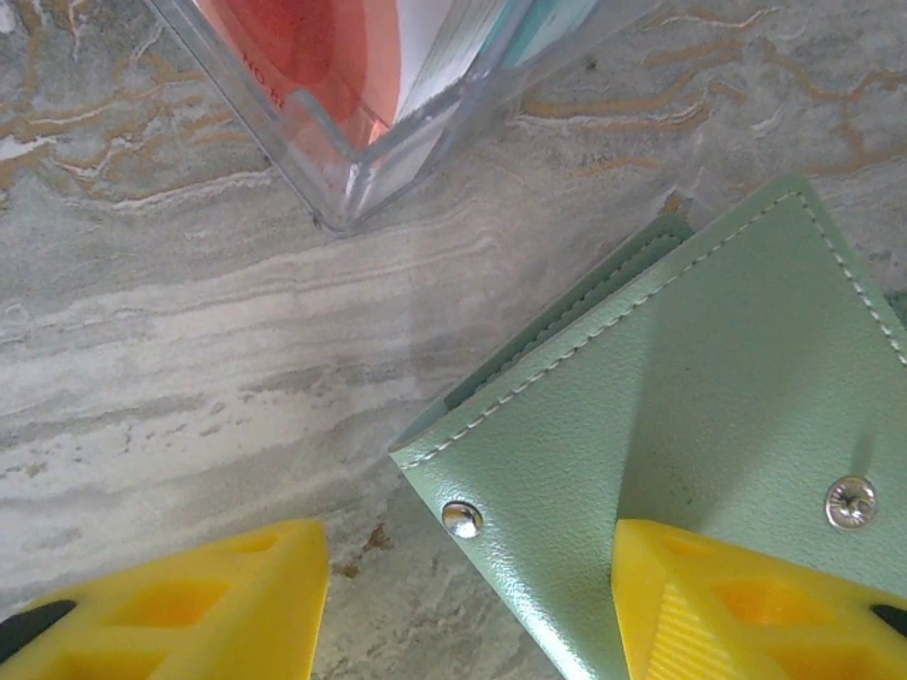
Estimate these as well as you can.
Input: By how much should the gripper move forward to bring its tips level with the card holder at pixel x=680, y=397?
Output: Roughly 0.01 m.
Input: To line the hand up with the card holder at pixel x=680, y=397, how far left or right, and how far up or down?
Output: Right 0.03 m; up 0.02 m.
Input: Are you pointing at the red-and-white card at pixel x=355, y=43 closely enough that the miss is under 0.03 m?
Output: Nope.
